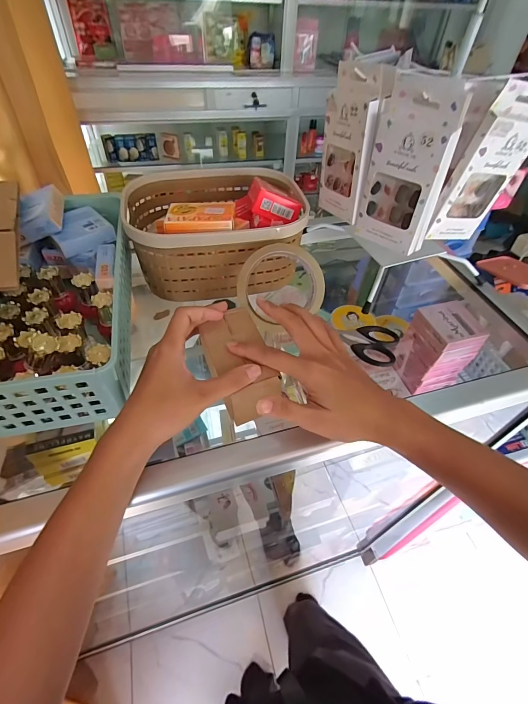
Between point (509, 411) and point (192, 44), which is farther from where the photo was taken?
point (192, 44)

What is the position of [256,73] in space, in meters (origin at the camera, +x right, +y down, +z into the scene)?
(-0.031, -1.219, 1.514)

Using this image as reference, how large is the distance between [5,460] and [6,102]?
2.553 ft

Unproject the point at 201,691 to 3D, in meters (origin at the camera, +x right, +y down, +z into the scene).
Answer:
(-0.174, 0.944, 0.959)

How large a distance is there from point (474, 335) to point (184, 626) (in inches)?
45.23

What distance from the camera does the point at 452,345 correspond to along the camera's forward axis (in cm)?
48.3

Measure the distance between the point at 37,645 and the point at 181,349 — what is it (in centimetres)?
21.2

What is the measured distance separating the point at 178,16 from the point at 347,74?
5.538 feet

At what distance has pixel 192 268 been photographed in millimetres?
401

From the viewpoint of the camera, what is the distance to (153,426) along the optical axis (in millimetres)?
272

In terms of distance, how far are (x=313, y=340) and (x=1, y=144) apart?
3.024 ft

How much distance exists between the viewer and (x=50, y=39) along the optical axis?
107.7 cm

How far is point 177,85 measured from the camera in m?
1.450

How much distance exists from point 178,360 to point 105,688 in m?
1.168

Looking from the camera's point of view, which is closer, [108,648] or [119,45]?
[108,648]

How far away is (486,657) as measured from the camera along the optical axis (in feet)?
2.909

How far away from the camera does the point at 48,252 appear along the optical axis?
401 mm

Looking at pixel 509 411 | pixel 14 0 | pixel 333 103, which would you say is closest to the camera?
pixel 333 103

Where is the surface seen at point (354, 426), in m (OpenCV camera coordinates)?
(0.075, 0.062, 0.288)

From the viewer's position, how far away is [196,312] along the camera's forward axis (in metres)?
0.323

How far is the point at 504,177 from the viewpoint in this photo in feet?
1.141

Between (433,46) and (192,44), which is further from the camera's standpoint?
(433,46)

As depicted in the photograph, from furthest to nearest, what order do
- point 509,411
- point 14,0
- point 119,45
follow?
1. point 119,45
2. point 14,0
3. point 509,411
